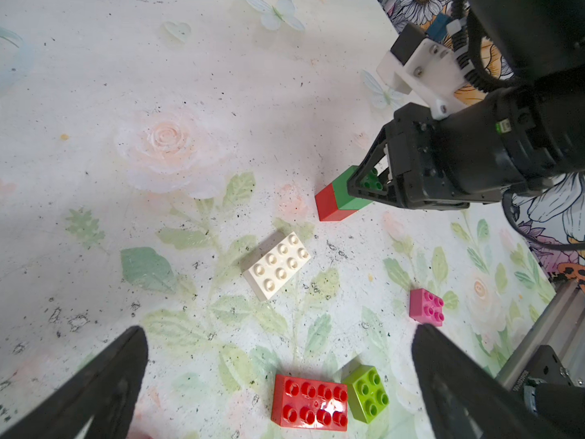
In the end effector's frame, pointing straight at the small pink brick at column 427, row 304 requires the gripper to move down.
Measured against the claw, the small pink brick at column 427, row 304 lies right.
